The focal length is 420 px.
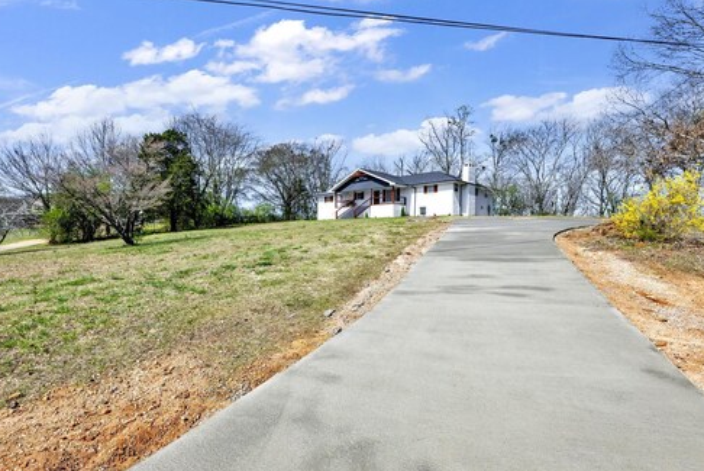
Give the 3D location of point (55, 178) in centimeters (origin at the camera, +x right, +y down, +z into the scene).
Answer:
(-1591, -305, 2349)

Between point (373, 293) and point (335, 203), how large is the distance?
33648mm

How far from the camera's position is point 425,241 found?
12.9m

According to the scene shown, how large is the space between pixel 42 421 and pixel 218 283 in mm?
4571

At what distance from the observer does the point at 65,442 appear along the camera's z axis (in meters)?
2.78

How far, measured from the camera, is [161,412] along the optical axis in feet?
10.1

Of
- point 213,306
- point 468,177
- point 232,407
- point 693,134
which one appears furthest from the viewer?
point 468,177

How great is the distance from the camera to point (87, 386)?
3637 mm

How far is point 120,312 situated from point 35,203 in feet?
84.4

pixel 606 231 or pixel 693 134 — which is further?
pixel 693 134

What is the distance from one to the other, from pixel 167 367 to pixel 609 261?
8402 mm

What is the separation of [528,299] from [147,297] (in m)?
5.63

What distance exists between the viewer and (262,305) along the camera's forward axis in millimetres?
5902

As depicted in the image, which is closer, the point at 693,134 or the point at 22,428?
the point at 22,428

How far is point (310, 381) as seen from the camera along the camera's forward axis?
3288 mm

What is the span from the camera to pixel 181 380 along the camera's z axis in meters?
3.63

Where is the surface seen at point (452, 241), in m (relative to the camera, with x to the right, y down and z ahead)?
(2.94, 0.16, 12.14)

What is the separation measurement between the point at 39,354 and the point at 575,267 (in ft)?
25.7

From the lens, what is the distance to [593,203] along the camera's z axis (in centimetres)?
4376

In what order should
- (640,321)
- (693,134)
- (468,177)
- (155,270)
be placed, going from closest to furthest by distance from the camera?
(640,321), (155,270), (693,134), (468,177)

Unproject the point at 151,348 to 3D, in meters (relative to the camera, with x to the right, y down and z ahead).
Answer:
(-2.06, 1.16, 4.45)

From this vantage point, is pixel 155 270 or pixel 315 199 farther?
pixel 315 199

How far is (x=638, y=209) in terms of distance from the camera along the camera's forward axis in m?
9.63
